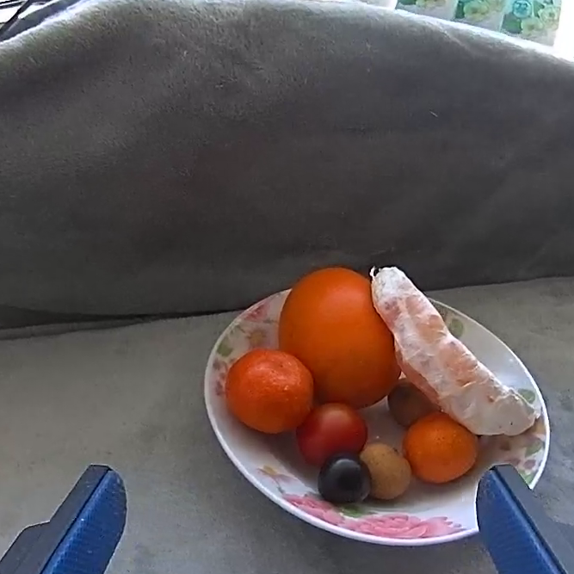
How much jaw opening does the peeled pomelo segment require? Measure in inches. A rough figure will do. 1
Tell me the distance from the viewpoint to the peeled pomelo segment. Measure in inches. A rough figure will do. 9
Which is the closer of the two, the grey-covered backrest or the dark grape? dark grape
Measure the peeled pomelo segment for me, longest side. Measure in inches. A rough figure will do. 4
